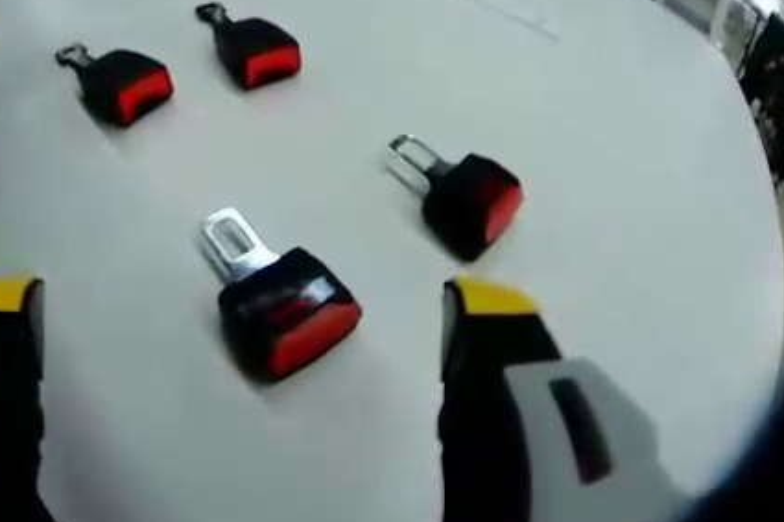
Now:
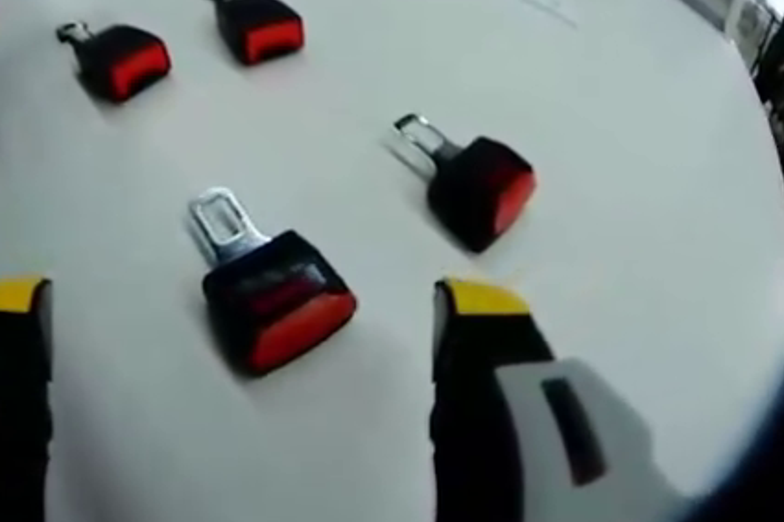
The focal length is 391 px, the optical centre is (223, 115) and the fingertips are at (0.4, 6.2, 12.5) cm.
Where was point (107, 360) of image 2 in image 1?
[125, 374]
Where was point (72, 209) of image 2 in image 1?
[83, 231]
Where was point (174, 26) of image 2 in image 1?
[174, 51]
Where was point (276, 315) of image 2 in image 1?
[288, 326]
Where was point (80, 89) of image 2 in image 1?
[84, 112]
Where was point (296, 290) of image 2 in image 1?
[306, 302]
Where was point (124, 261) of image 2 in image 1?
[138, 280]
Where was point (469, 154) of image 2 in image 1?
[460, 170]
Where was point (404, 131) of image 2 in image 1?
[399, 151]
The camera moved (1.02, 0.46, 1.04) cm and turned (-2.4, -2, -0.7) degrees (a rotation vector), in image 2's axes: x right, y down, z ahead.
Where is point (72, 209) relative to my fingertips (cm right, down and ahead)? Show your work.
Same point in image 1: (83, 231)
Lens distortion: small
With the camera's turn undone = (83, 231) rotated by (2.4, 2, 0.7) degrees = (98, 211)
Disparity in x = 98 - 72 = 26 px
Pixels from centre = 98 - 223 = -125 px
Depth = (focal length * move right - pixels from centre * move ahead) / disparity = (391 * 1.02 - (-125) * 1.04) / 26 = (398.82 - (-130)) / 26 = 528.82 / 26 = 20.3 cm
Right of the camera: about -8.4 cm
Down from the camera: about 5.3 cm
Offset = (right, down, depth) - fingertips = (-8.4, 5.3, 20.3) - (0.4, 6.2, 12.5) = (-8.8, -0.9, 7.8) cm
Between the fingers? no
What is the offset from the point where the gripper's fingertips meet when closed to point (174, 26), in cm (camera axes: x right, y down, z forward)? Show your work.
Same point in image 1: (174, 51)
Lens distortion: too large to triangulate
Estimated depth: about 33.6 cm
Right of the camera: about -4.3 cm
Down from the camera: about -7.8 cm
Offset = (right, down, depth) - fingertips = (-4.3, -7.8, 33.6) - (0.4, 6.2, 12.5) = (-4.7, -14.0, 21.1) cm
Between the fingers? no
